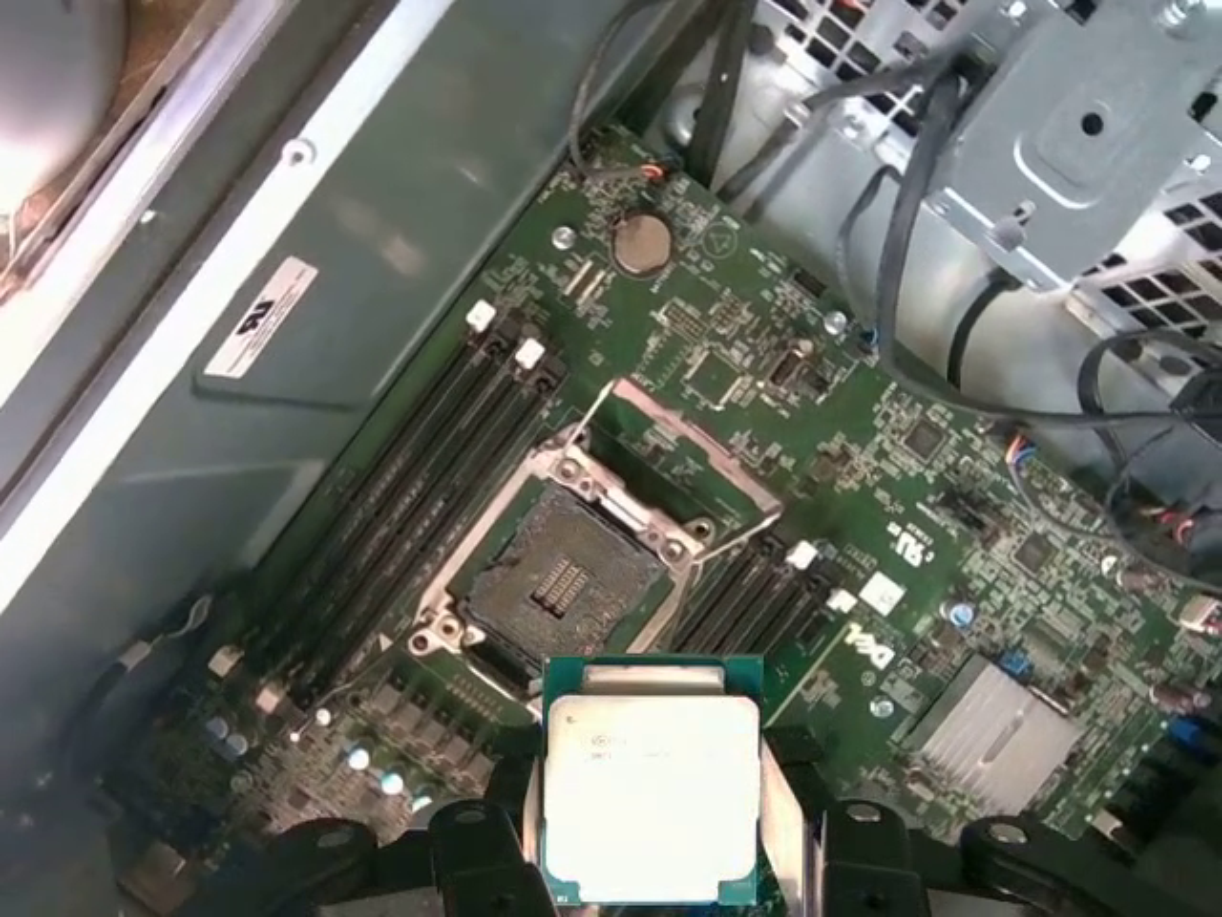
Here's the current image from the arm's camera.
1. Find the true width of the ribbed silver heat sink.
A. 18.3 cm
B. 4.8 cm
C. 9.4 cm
B
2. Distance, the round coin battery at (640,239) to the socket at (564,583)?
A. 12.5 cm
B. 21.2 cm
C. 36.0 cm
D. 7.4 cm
A
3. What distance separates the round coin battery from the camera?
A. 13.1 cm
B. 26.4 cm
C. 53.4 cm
B
